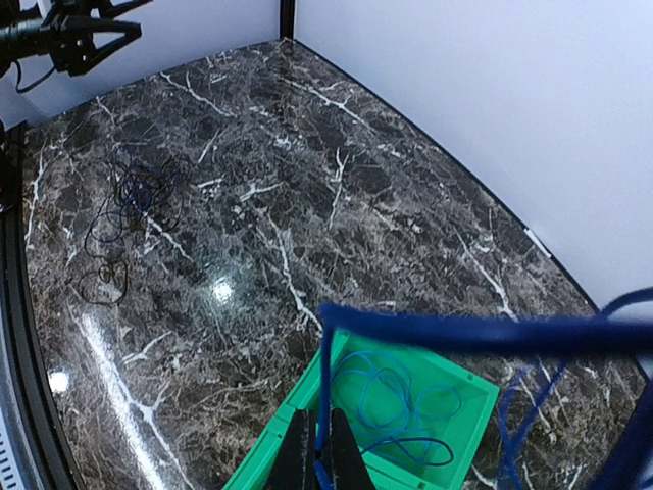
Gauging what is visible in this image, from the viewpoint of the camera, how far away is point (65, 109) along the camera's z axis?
0.64m

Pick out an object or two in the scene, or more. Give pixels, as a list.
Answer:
- blue cable (449, 335)
- black cables (133, 204)

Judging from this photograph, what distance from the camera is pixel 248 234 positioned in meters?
0.46

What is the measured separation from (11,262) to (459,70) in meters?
0.79

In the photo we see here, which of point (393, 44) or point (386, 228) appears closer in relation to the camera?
point (386, 228)

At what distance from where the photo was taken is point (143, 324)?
376 mm

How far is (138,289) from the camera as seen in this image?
1.311ft

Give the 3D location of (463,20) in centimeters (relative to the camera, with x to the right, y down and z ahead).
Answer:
(23.5, -36.0, 44.7)

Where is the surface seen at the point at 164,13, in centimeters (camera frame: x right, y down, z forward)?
(-35.2, -53.6, 63.4)

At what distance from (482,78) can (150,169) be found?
21.96 inches

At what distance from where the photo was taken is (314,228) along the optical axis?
0.47 m

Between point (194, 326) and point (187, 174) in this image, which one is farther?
point (187, 174)

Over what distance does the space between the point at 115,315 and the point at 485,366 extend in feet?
1.50

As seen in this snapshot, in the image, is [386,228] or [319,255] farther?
[386,228]

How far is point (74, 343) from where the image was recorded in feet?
1.15

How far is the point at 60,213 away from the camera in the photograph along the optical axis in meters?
0.45

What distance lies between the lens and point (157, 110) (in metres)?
0.61

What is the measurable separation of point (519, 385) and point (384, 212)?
30.4 centimetres
